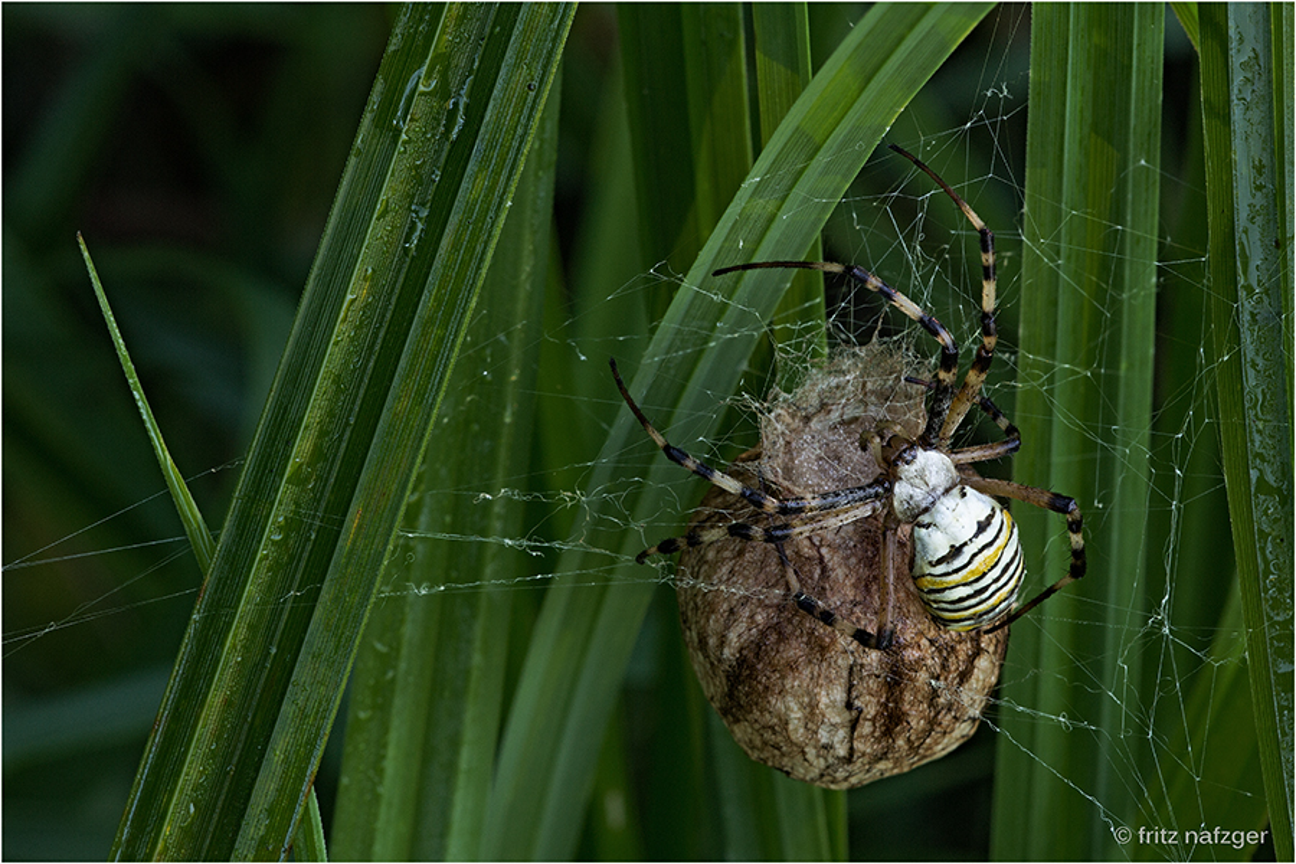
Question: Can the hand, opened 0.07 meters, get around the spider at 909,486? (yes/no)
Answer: yes

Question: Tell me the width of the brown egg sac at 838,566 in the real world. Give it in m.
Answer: approximately 0.022 meters

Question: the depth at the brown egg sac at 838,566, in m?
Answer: approximately 0.074 meters

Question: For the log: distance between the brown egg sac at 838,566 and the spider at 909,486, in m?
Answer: approximately 0.014 meters

